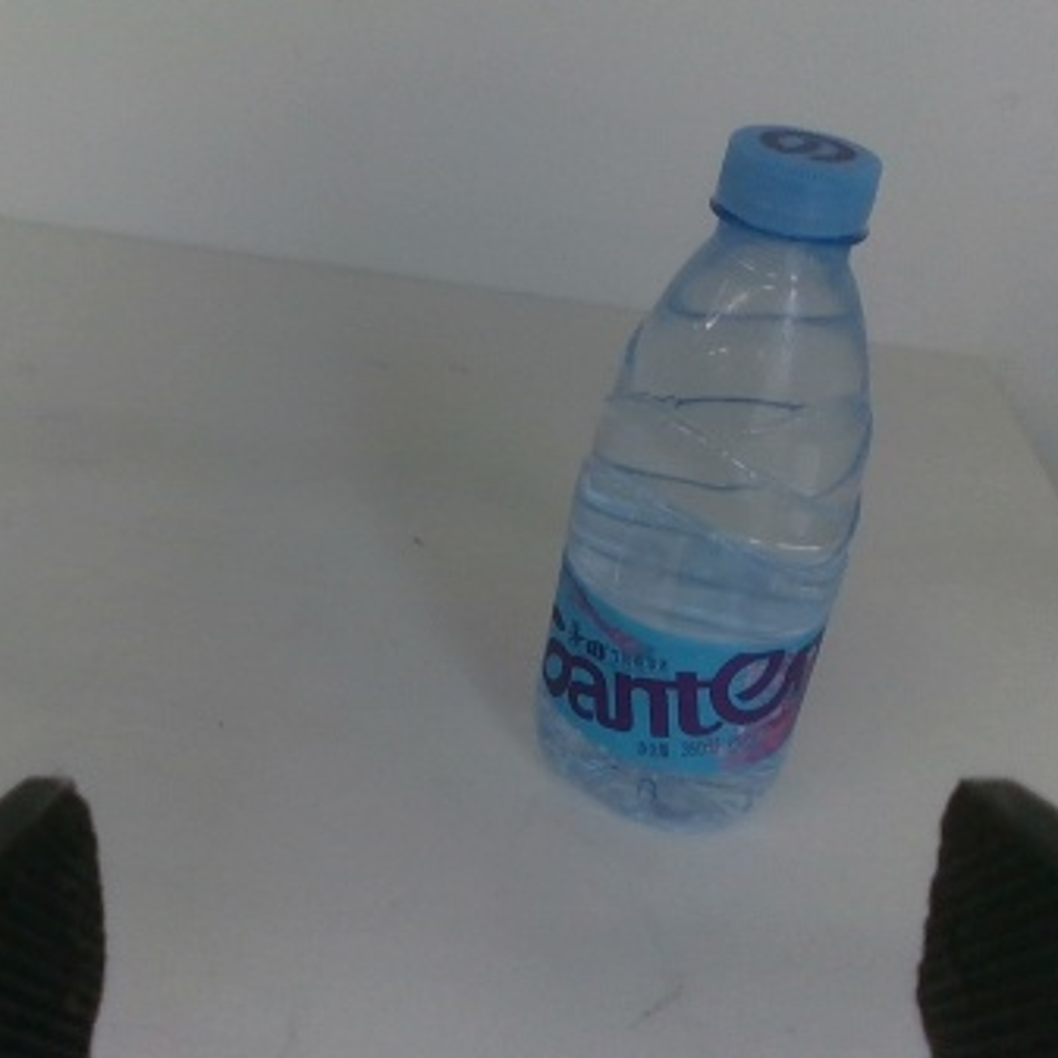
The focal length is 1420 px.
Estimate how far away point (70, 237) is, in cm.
63.3
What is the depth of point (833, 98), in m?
0.582
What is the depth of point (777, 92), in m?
0.582
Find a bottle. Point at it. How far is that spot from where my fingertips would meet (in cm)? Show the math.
Where the fingertips would meet: at (515, 883), depth: about 11.9 cm
Bottle: at (717, 491), depth: about 30.0 cm
Forward = object depth - fingertip depth = 30.0 - 11.9 = 18.1 cm
Right of the fingertips: about 5.4 cm
Down from the fingertips: about -3.4 cm
Total distance = sqrt(forward^2 + right^2 + down^2) = sqrt(18.1^2 + 5.4^2 + (-3.4)^2) = 19.2 cm
